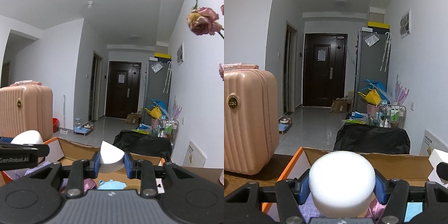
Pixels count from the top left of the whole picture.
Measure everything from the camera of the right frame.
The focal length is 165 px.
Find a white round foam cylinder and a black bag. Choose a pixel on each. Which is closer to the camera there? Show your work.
White round foam cylinder: at (342, 181), depth: about 12.2 cm
Black bag: at (372, 139), depth: about 111.1 cm
Depths: 12.2 < 111.1
Answer: white round foam cylinder
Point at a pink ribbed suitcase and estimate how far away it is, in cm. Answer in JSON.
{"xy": [225, 117], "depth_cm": 27.2}
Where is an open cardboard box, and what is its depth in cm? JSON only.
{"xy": [399, 163], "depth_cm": 35.3}
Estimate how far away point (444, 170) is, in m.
0.152
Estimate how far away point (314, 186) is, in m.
0.121
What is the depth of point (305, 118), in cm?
353.4
